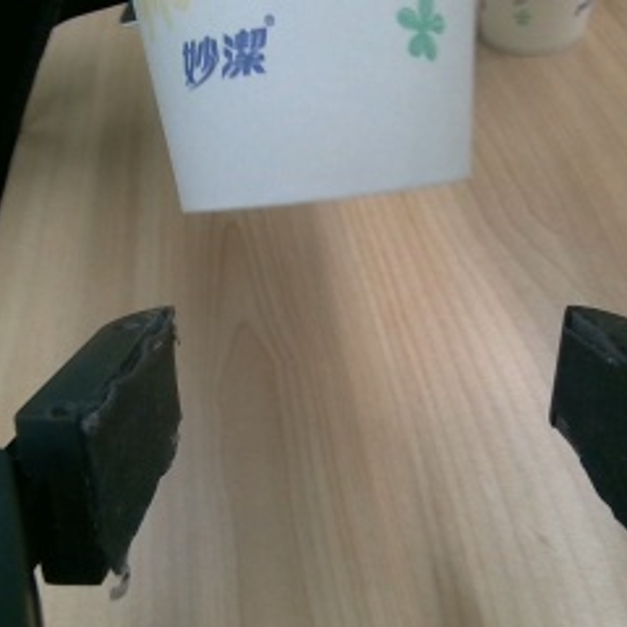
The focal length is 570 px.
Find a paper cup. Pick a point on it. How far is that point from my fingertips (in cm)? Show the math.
Where the fingertips would meet: pixel (365, 346), depth: about 11.2 cm
Paper cup: pixel (312, 87), depth: about 8.3 cm
Ahead = object depth - fingertip depth = 8.3 - 11.2 = -2.9 cm
Right of the fingertips: about -1.0 cm
Down from the fingertips: about -3.9 cm
Distance = sqrt(ahead^2 + right^2 + down^2) = sqrt((-2.9)^2 + (-1.0)^2 + (-3.9)^2) = 5.0 cm
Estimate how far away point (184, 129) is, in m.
0.094
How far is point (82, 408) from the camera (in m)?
0.068
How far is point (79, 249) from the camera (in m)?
0.273
